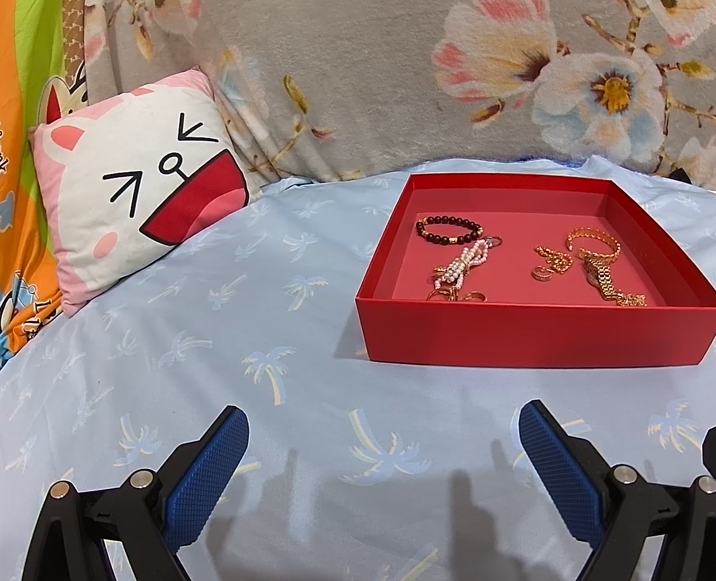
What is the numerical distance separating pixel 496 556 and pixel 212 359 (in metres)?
0.223

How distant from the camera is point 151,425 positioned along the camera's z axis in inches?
7.36

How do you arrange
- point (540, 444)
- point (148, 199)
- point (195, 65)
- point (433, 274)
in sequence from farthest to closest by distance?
point (195, 65), point (148, 199), point (433, 274), point (540, 444)

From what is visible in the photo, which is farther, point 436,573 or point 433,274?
point 433,274

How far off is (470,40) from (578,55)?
0.153m

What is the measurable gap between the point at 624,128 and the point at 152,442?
0.652 metres

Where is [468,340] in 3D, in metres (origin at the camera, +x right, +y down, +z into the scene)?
(0.061, 0.027, 0.180)

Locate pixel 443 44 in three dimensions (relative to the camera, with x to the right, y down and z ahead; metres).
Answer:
(0.108, -0.337, 0.363)

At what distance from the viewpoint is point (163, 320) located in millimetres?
295

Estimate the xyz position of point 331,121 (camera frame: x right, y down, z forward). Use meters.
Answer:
(-0.045, -0.267, 0.491)

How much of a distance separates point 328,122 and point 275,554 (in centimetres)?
53.8

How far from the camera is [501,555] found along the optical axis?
0.099 metres

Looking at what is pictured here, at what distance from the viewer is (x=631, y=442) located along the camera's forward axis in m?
0.121

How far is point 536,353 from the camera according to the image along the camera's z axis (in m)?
0.172

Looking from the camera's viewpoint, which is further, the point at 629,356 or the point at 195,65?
the point at 195,65

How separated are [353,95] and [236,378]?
0.431m

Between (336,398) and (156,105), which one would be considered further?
(156,105)

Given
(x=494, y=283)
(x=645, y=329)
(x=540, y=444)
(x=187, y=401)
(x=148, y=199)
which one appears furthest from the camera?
(x=148, y=199)

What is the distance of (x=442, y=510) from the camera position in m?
0.123

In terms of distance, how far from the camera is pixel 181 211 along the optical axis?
16.95 inches

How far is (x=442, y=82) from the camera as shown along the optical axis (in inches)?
16.00

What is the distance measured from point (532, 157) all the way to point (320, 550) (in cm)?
53.9

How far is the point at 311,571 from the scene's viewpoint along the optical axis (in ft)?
0.350
